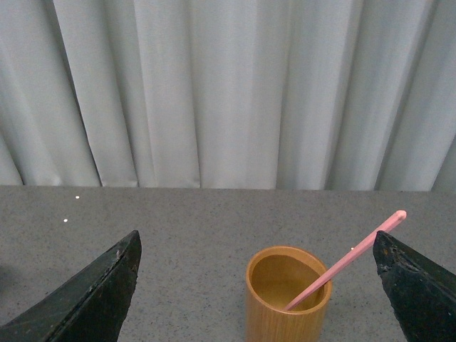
1. To line the hand up with the cup at (281, 271), how far left or right, and how far up or down in cm? Just the number. Count right and down as positive.
(5.1, 18.4)
2. Would moving the gripper 9 centimeters in its pointing direction leave it still before the cup at (281, 271)?
yep
